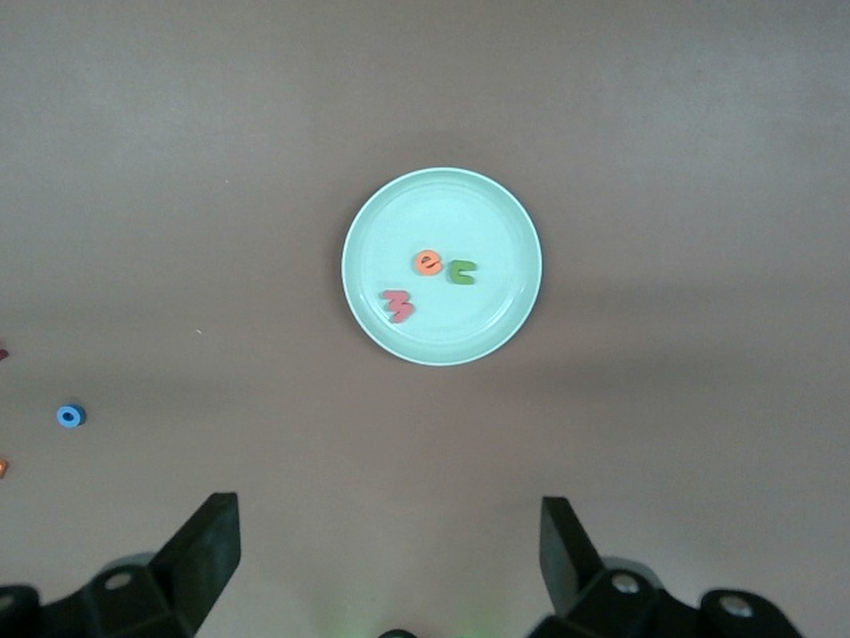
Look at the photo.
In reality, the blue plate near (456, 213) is 19.8 cm wide.
